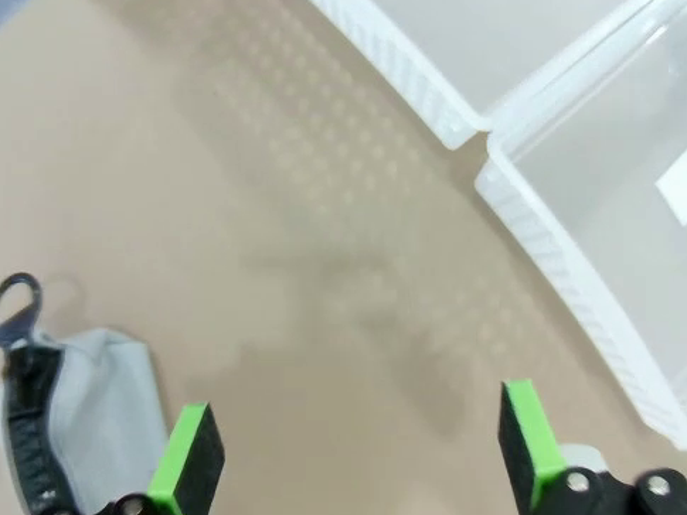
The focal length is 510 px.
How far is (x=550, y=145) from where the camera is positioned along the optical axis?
0.289 metres

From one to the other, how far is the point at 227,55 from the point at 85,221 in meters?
0.134

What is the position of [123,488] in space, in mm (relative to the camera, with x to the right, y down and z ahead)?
(-132, 142, 272)

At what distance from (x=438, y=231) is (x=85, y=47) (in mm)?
259

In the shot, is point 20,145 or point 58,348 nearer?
point 58,348

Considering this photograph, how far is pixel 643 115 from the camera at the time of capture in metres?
0.292

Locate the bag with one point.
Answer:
(87, 402)

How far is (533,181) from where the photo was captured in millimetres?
287

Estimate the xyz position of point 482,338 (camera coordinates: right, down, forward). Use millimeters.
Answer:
(79, 46, 283)

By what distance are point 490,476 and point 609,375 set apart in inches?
3.74

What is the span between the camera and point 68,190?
0.288 metres

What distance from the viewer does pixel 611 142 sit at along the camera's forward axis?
290 mm

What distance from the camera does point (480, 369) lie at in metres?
0.282

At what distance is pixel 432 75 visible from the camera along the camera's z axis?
21.8cm

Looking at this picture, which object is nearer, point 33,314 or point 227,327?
point 33,314

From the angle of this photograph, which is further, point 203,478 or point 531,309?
point 531,309

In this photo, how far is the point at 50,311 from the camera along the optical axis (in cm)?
28.2

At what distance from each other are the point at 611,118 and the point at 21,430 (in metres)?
0.373
